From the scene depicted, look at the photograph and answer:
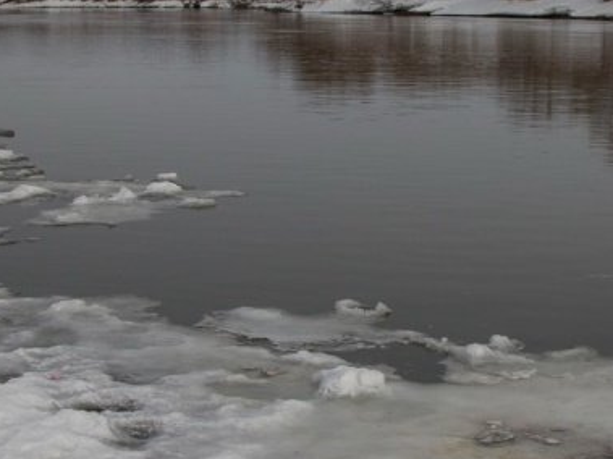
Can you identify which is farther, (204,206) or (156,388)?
(204,206)

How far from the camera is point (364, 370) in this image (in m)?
6.66

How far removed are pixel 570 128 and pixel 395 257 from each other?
10.1m

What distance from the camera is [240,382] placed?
22.5 feet

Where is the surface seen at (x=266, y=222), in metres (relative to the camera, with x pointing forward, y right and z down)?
(11.66, -0.44, -0.08)

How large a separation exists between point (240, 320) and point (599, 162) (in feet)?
28.7

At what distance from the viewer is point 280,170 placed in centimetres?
1510

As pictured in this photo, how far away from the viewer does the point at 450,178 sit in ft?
46.5

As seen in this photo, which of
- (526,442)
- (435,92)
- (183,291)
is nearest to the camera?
(526,442)

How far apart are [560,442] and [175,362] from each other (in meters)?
2.68

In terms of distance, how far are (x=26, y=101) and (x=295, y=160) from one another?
10957mm

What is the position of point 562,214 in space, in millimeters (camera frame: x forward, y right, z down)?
(11817, 2882, -172)

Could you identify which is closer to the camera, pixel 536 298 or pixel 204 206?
pixel 536 298

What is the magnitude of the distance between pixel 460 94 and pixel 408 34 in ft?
120

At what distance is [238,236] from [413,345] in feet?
12.4

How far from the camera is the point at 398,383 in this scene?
6.75 metres

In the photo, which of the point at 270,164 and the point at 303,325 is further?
the point at 270,164

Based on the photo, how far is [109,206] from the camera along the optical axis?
12.4 m

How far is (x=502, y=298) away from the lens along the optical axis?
28.5 feet

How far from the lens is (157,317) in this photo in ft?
27.3

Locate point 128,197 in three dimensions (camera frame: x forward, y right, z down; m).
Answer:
(12.72, -2.10, -0.38)

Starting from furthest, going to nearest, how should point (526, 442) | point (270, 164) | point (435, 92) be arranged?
point (435, 92)
point (270, 164)
point (526, 442)

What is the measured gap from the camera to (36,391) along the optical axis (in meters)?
6.36
